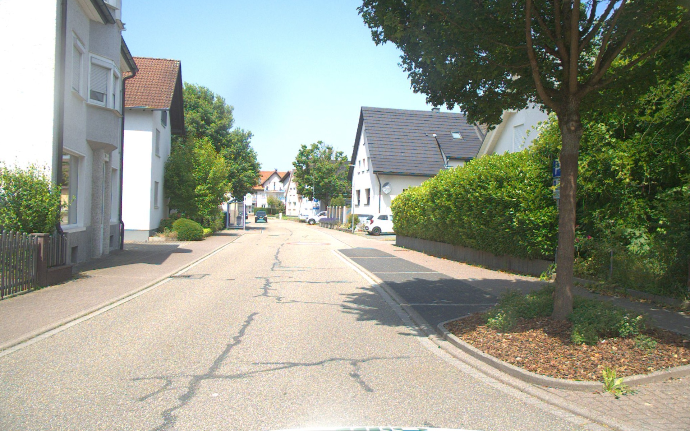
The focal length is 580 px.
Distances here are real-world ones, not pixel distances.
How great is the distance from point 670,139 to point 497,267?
6.51 m

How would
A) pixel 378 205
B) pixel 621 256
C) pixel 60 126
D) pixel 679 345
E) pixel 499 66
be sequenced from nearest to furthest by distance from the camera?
1. pixel 679 345
2. pixel 499 66
3. pixel 621 256
4. pixel 60 126
5. pixel 378 205

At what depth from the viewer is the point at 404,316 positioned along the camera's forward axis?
8.95m

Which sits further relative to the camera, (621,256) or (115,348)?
(621,256)

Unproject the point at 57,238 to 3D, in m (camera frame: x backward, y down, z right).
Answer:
(-11.95, 0.52, -6.04)

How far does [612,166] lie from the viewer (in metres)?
12.7

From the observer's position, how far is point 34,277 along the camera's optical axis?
36.0ft

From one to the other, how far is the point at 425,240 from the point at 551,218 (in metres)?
10.8

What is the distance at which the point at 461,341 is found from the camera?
6.83 metres

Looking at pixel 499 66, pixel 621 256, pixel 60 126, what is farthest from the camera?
pixel 60 126

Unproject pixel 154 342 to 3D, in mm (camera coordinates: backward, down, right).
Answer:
(-7038, 1508, -2375)

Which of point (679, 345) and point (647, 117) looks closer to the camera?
point (679, 345)

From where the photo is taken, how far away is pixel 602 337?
20.7 feet

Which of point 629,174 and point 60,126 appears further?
point 60,126

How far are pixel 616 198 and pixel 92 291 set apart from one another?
11048mm

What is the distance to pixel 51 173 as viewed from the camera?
12.5 metres

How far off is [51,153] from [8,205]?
1660mm

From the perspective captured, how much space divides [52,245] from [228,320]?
5.27 metres

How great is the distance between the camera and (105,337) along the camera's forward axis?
287 inches

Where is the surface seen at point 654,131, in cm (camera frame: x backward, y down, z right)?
(-1232, -162, 646)

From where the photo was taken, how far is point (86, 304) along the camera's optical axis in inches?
385

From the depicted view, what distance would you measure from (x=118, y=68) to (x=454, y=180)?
36.0 feet

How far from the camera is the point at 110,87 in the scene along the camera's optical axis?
55.5 ft
